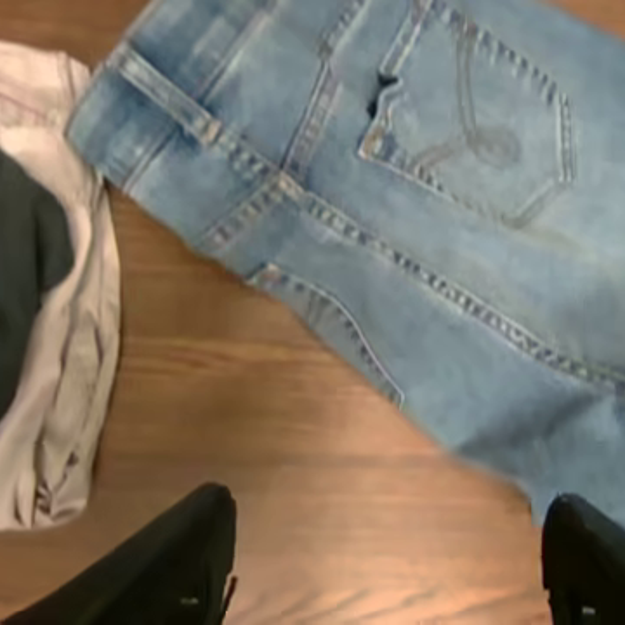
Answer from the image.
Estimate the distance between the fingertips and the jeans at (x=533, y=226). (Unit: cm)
31.0
